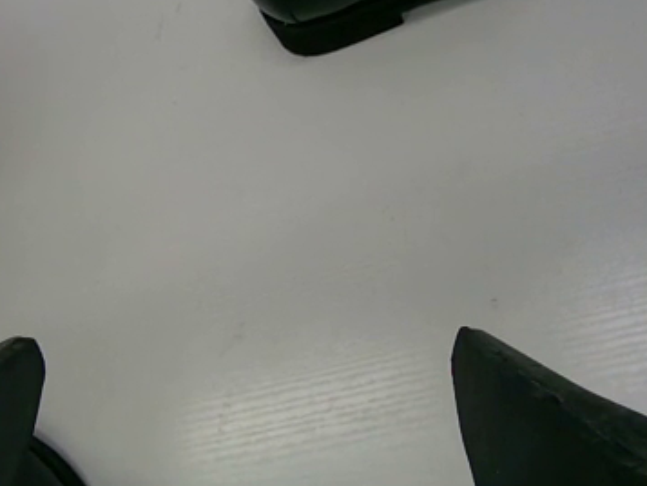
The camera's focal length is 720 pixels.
<question>Of the surface at (611, 274) and the surface at (164, 379), which is a longer way from the camera? Tell me briefly.</question>
<answer>The surface at (164, 379) is further.</answer>
<question>How far does the surface at (164, 379) sit from the surface at (457, 17)? Tell me briefly.</question>
<answer>Somewhere around 0.286 m.</answer>
<question>Let me know how far beyond the surface at (439, 483) the surface at (290, 272) sits along the viewing direction. Tell me briefly.</question>
<answer>It's 0.059 m deeper.</answer>
